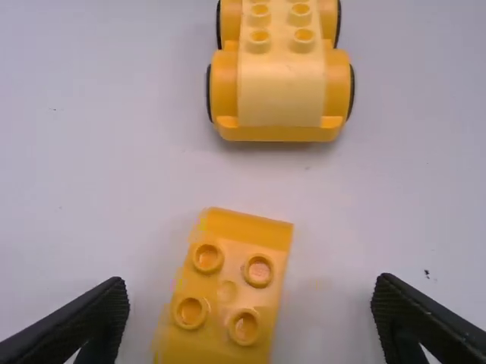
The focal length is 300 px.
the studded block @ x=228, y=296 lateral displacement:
left: 0.7 cm
